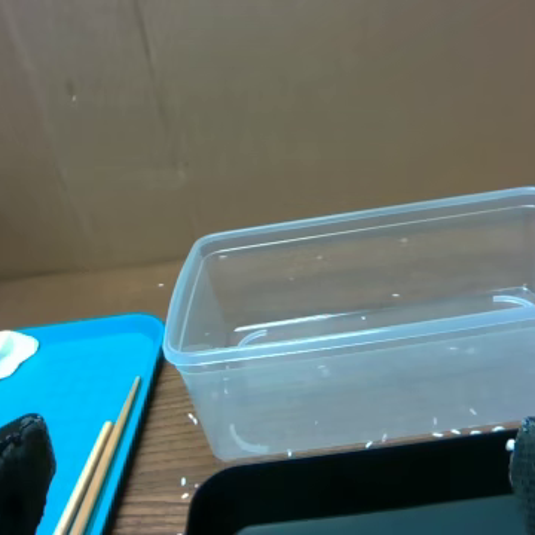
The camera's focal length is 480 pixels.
Operator: Determine, in the wrist camera frame, whether the TCP must shift up or down to point straight at the wooden chopstick at pixel (110,448).
Robot: Down from the camera's view.
Operator: Along the gripper's pointing direction, how far is the fingertip plane from the wooden chopstick at pixel (110,448)?
Robot: 186 mm forward.
Operator: How far is the wooden chopstick at pixel (110,448) laterally from where the fingertips are?
Robot: About 122 mm left, I think.
